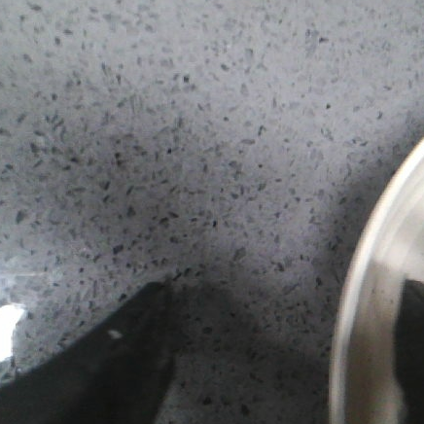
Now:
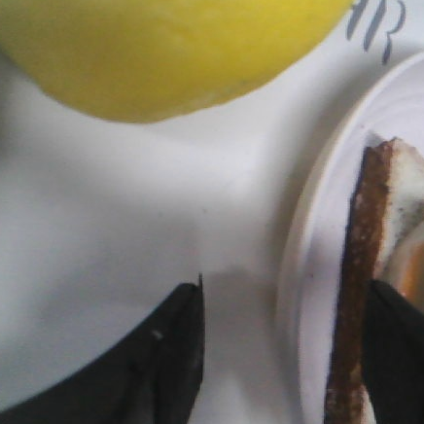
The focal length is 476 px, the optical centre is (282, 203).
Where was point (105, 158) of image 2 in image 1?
out of view
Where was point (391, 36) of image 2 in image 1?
out of view
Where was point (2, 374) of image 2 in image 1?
out of view
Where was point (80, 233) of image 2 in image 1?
out of view
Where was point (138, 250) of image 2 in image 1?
out of view
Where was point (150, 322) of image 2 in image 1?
on the gripper
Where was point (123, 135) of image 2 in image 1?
out of view
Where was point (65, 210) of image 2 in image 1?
out of view
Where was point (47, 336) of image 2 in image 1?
out of view
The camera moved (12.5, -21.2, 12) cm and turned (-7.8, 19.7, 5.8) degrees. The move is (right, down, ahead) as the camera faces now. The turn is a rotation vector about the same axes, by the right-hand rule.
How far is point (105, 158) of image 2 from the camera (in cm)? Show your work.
Match in image 1: out of view, so can't triangulate
Estimated depth ≈ 12.5 cm
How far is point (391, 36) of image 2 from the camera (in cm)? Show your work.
Match in image 1: out of view, so can't triangulate
Estimated depth ≈ 20.7 cm
